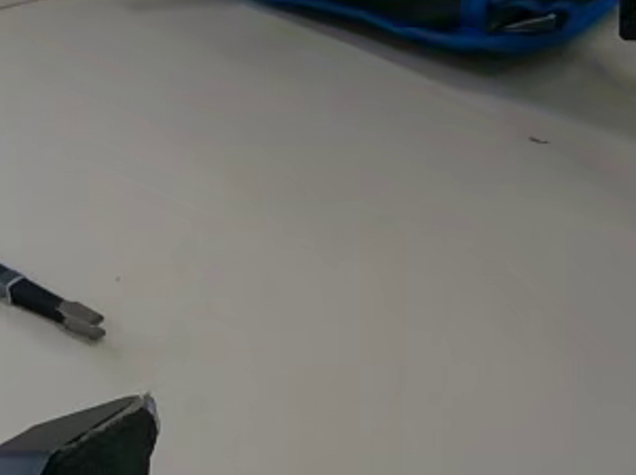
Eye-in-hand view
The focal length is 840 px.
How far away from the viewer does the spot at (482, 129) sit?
33.7 centimetres

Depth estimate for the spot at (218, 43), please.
38.4 centimetres

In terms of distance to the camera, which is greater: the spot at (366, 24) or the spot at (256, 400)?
the spot at (366, 24)

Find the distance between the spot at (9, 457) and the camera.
7.6 centimetres

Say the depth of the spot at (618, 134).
34.7 centimetres

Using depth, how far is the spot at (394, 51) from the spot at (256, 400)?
22.9 centimetres

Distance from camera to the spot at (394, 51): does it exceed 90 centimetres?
no

